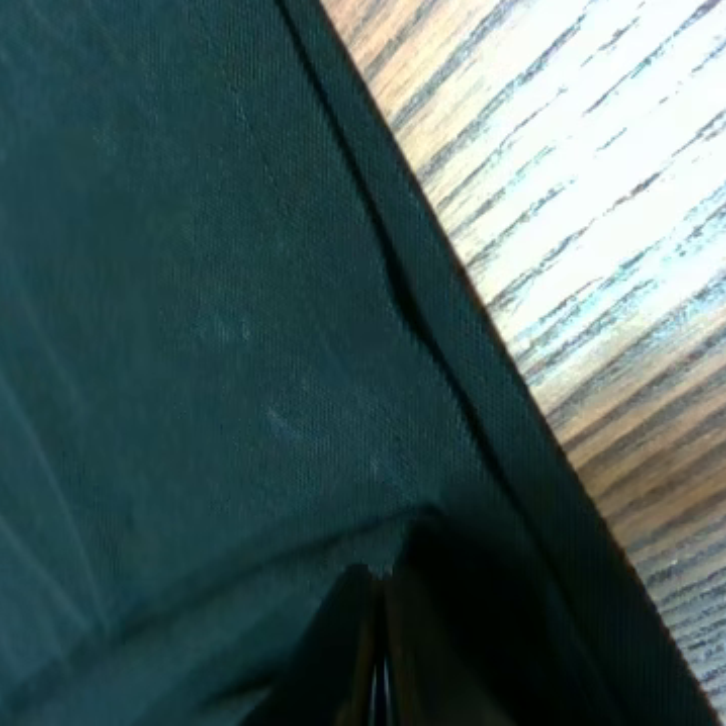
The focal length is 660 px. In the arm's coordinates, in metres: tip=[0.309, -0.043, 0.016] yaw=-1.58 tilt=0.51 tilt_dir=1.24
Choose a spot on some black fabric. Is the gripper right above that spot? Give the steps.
Black fabric: pixel (130, 383)
Where the gripper would land: (444, 524)
Error right in the picture ~ -0.079 m
Error up in the picture ~ 0.013 m
Picture right, in the arm's axes = (cos(yaw), sin(yaw)) = (cos(-1.58), sin(-1.58)) = (-0.009, -1.000)
Picture up, in the arm's axes = (-sin(yaw), cos(yaw)) = (1.000, -0.009)
Move = error right * picture right + error up * picture up = -0.079 * (-0.009, -1.000) + 0.013 * (1.000, -0.009) = (0.014, 0.079) m
Target = tip + move = (0.309, -0.043) + (0.014, 0.079) = (0.323, 0.036) m
Distance to move = sqrt(0.014**2 + 0.079**2) = 0.080 m
Lined up (within 0.02 m)? 0.080 >= 0.02, so no
